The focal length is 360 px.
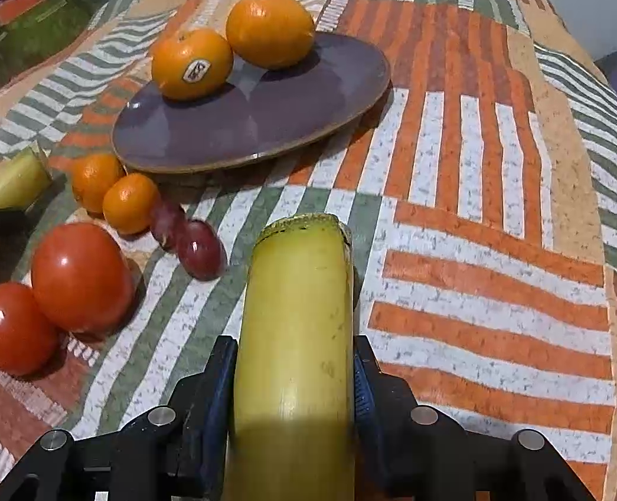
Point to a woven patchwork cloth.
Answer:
(494, 199)

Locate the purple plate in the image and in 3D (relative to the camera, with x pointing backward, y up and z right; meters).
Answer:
[299,105], at (-0.222, 0.094, -0.005)

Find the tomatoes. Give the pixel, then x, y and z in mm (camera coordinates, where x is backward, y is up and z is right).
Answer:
(81,276), at (-126, -10, -91)

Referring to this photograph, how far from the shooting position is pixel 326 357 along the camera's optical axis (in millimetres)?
94

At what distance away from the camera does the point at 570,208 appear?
0.518 ft

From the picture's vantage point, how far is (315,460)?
0.08 metres

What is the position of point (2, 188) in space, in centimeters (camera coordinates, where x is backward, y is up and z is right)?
(-17.4, 4.3, -19.9)

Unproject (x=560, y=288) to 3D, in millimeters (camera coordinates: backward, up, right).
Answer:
(-137, -16, 115)

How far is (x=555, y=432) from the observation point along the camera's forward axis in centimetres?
10.1

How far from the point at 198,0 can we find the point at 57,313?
1.393ft

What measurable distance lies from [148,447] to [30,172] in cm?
21.6

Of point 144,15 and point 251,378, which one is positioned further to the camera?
point 144,15

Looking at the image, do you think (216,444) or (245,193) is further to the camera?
(245,193)

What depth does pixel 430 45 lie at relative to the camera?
0.25 metres

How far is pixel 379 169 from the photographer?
6.89 inches

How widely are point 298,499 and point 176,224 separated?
13.0cm

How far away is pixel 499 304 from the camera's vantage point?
0.14m

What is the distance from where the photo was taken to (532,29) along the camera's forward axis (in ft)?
0.97

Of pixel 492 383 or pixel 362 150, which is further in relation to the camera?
pixel 362 150

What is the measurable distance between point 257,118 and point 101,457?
0.673ft
